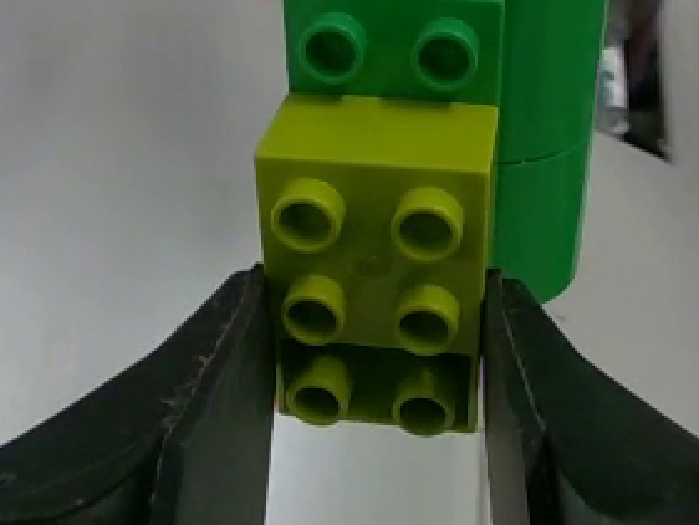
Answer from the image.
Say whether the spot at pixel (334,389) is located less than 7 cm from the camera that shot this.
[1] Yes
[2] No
[2]
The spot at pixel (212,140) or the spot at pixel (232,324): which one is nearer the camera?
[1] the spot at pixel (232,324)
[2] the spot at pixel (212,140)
[1]
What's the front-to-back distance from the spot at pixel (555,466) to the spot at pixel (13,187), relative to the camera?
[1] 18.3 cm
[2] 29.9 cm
[2]
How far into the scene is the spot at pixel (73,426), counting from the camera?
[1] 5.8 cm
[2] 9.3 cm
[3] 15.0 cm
[2]
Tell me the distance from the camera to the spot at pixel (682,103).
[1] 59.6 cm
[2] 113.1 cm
[1]
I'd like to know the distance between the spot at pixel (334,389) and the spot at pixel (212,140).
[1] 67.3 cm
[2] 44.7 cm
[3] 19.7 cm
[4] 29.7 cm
[4]
